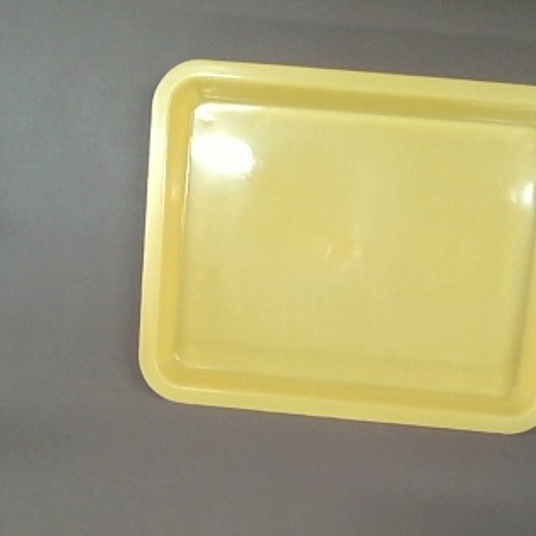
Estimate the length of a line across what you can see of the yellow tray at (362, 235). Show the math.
Physical size ≈ 26.4 cm
Edges: (348, 416), (377, 75)
Apparent size = √((377 − 348)² + (416 − 75)²) = 342 px
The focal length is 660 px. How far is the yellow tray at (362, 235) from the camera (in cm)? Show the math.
Depth = focal length × physical size ÷ apparent size = 660 × 26.4 ÷ 342 = 50.9 cm
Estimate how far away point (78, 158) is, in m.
0.536
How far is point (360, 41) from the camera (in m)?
0.511
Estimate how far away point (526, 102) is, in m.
0.489
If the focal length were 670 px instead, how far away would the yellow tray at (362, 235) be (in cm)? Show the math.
Depth = focal length × physical size ÷ apparent size = 670 × 26.4 ÷ 342 = 51.7 cm
